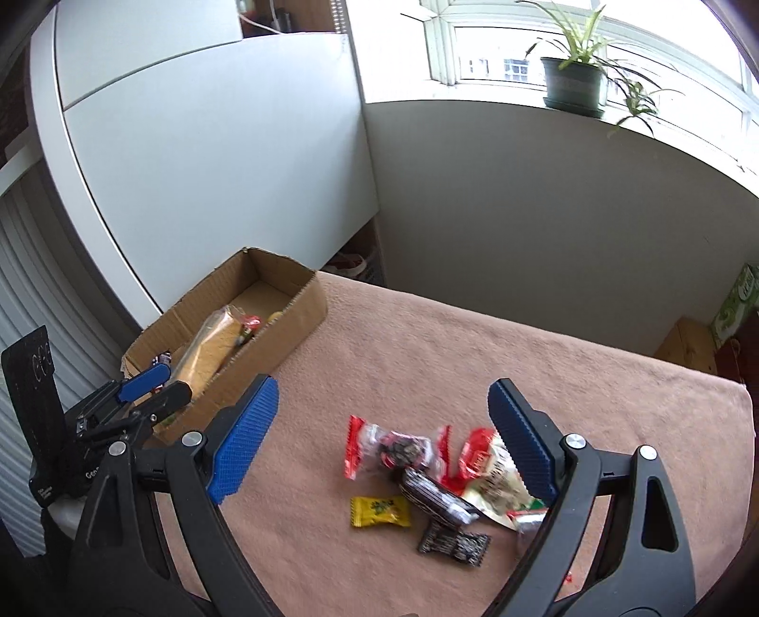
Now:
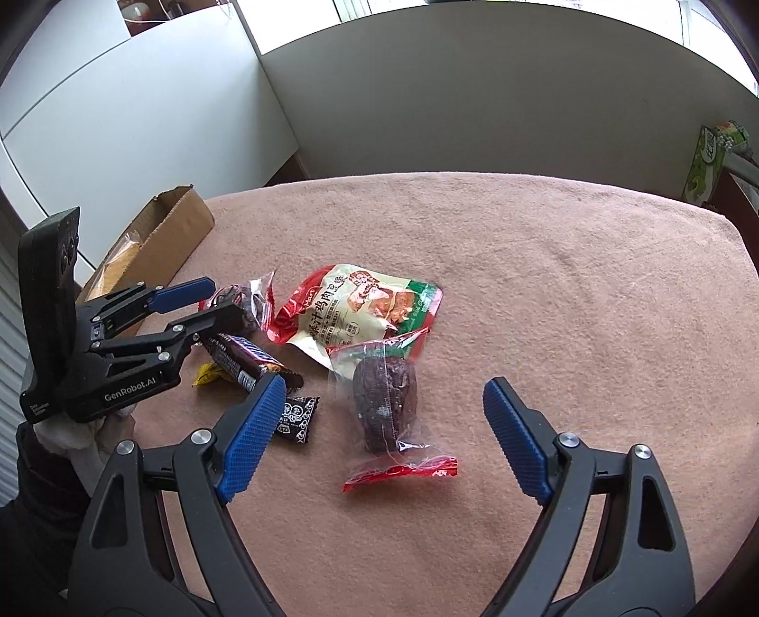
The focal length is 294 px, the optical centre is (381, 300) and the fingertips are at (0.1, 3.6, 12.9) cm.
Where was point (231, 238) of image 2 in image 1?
[360, 349]
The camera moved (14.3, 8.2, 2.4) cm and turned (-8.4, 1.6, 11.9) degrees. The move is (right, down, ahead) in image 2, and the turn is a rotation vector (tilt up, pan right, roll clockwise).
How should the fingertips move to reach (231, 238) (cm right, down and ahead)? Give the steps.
Same point in image 1: (360, 349)
Lens distortion: too large to triangulate
Depth ≈ 29.4 cm
Right of the camera ≈ -16.8 cm
Down from the camera ≈ -7.0 cm
From the fingertips = (right, down, depth) - fingertips = (-16.8, -7.0, 29.4) - (0.1, 3.6, 12.9) = (-16.9, -10.6, 16.5) cm
If I closed now, would that point be between the fingertips? no
